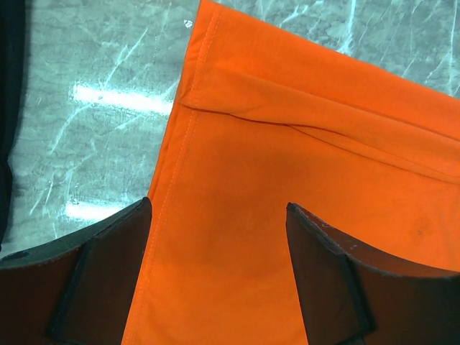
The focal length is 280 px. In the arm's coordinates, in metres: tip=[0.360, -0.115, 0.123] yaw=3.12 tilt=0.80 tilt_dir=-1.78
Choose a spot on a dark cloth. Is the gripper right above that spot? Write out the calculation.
Dark cloth: pixel (11, 50)
Spot straight below the gripper: (201, 181)
Offset right in the picture ≈ -0.143 m
Offset up in the picture ≈ 0.103 m
Picture right, in the arm's axes = (cos(yaw), sin(yaw)) = (cos(3.12), sin(3.12)) = (-1.000, 0.022)
Picture up, in the arm's axes = (-sin(yaw), cos(yaw)) = (-0.022, -1.000)
Move = offset right * picture right + offset up * picture up = -0.143 * (-1.000, 0.022) + 0.103 * (-0.022, -1.000) = (0.141, -0.106) m
Target = tip + move = (0.360, -0.115) + (0.141, -0.106) = (0.501, -0.221) m
Distance to move = sqrt(0.141^2 + (-0.106)^2) = 0.176 m
Lined up (within 0.02 m)? 0.176 >= 0.02, so no
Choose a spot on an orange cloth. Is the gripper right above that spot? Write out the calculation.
Orange cloth: pixel (282, 120)
Spot straight below the gripper: (201, 181)
Offset right in the picture ≈ 0.073 m
Offset up in the picture ≈ 0.056 m
Picture right, in the arm's axes = (cos(yaw), sin(yaw)) = (cos(3.12), sin(3.12)) = (-1.000, 0.022)
Picture up, in the arm's axes = (-sin(yaw), cos(yaw)) = (-0.022, -1.000)
Move = offset right * picture right + offset up * picture up = 0.073 * (-1.000, 0.022) + 0.056 * (-0.022, -1.000) = (-0.074, -0.054) m
Target = tip + move = (0.360, -0.115) + (-0.074, -0.054) = (0.286, -0.169) m
Distance to move = sqrt((-0.074)^2 + (-0.054)^2) = 0.092 m
Lined up (within 0.02 m)? 0.092 >= 0.02, so no
